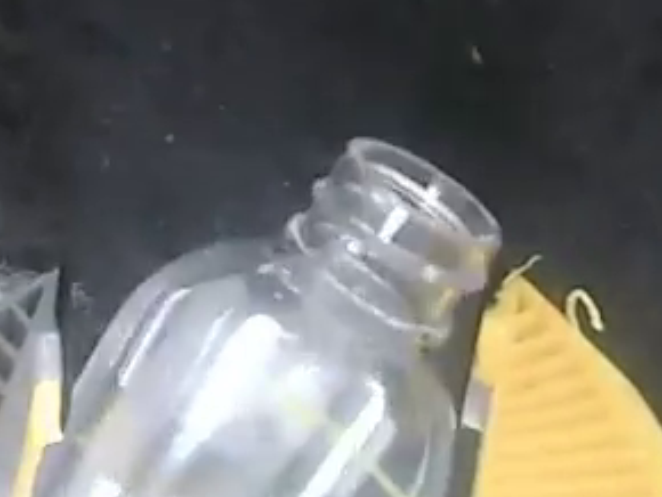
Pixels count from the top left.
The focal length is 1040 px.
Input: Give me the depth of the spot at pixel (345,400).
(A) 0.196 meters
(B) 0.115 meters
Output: (B) 0.115 meters
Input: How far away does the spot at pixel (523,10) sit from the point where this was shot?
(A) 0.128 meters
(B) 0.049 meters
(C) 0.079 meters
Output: (A) 0.128 meters
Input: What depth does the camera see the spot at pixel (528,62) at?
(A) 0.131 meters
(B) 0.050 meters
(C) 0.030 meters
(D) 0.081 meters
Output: (A) 0.131 meters
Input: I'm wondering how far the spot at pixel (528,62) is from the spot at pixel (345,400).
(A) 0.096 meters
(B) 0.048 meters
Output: (B) 0.048 meters
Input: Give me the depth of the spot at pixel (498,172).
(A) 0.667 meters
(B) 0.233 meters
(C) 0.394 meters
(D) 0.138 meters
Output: (D) 0.138 meters
